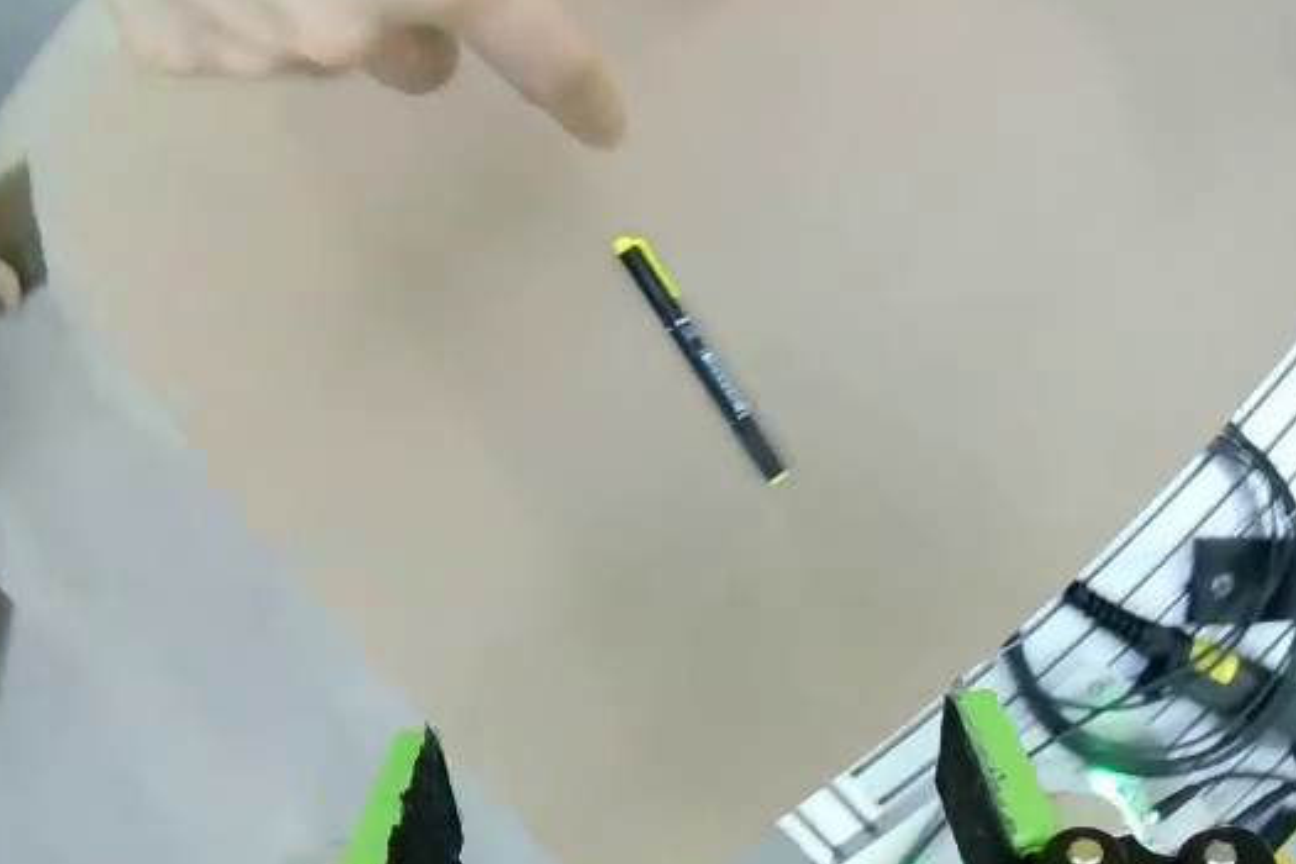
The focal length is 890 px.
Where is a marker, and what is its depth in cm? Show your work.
Pixel: (655, 282)
Opposite edges: (625, 238), (784, 479)
Size in the image = sqrt((784 - 625)^2 + (479 - 238)^2) = 289 px
Actual size: about 13.4 cm
Depth = focal length * actual size / size in the image = 890 * 13.4 / 289 = 41.3 cm
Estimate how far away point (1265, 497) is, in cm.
50.4
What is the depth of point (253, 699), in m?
1.458
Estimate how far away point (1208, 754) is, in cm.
48.9
